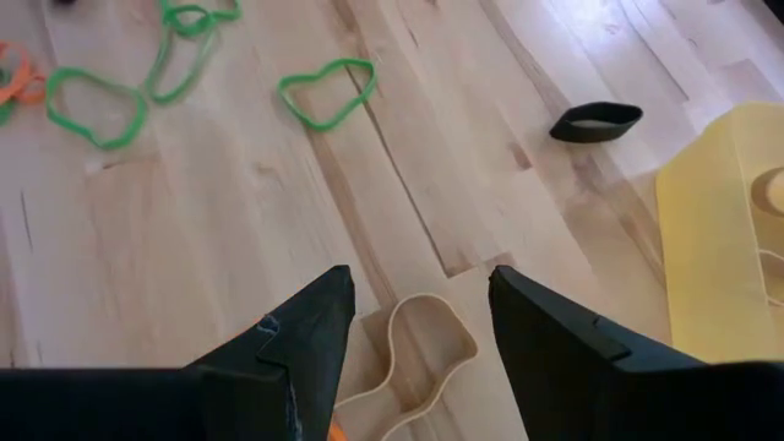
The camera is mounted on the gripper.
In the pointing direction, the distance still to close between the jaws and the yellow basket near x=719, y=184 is 11.8 cm.
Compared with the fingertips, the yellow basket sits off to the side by 17.4 cm right.
